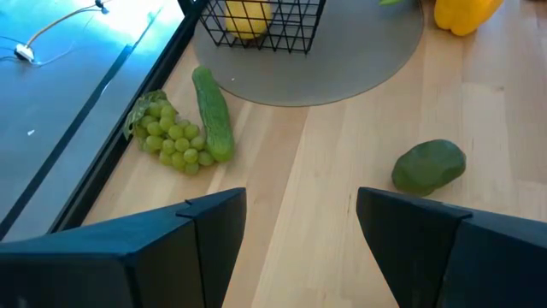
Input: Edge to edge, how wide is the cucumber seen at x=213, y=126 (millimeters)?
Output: 39 mm
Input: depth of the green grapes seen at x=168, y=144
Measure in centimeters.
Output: 34.1 cm
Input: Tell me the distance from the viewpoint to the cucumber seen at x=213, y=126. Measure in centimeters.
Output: 35.3 cm
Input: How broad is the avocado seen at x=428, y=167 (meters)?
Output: 0.051 m
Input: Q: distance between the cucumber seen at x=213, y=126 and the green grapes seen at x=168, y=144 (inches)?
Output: 2.3 in
